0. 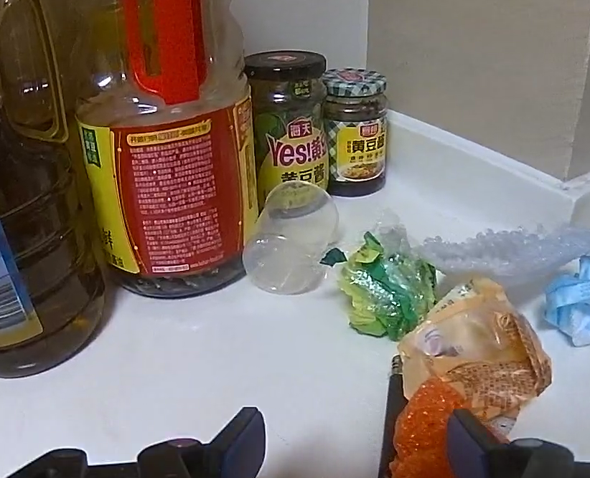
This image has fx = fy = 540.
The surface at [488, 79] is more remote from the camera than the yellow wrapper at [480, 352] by 156 mm.
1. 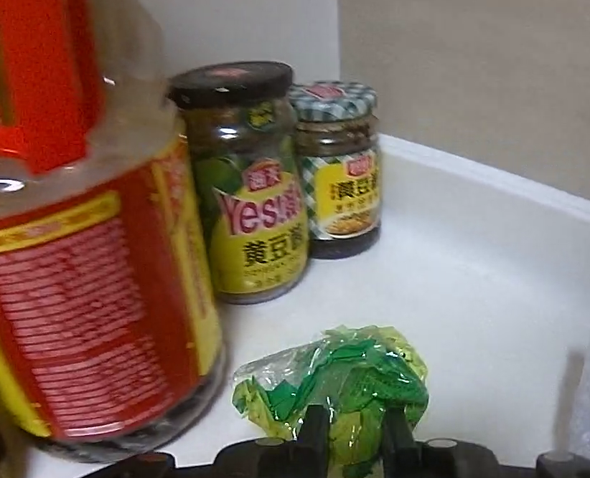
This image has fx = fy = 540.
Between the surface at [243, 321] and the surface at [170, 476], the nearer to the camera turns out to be the surface at [170, 476].
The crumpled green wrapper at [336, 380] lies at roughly 150 mm from the camera.
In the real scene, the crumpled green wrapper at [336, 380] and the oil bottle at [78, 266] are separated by 89 mm, point to point.
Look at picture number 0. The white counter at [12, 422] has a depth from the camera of 259 mm.
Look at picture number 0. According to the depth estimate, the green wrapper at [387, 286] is 289 mm from the camera.
